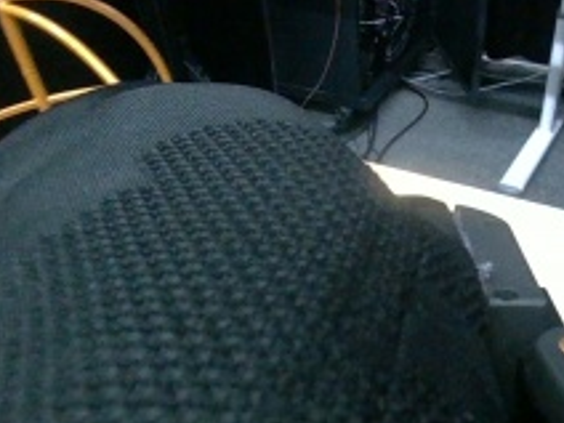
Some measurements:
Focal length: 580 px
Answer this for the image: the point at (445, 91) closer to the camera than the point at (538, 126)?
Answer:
no
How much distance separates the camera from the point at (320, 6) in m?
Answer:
1.60 meters
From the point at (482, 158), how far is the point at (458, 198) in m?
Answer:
1.23 meters
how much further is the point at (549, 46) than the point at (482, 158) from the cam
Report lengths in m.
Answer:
0.35 meters
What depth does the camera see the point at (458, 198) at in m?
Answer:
0.55 meters
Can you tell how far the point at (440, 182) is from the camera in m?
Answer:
0.58 meters
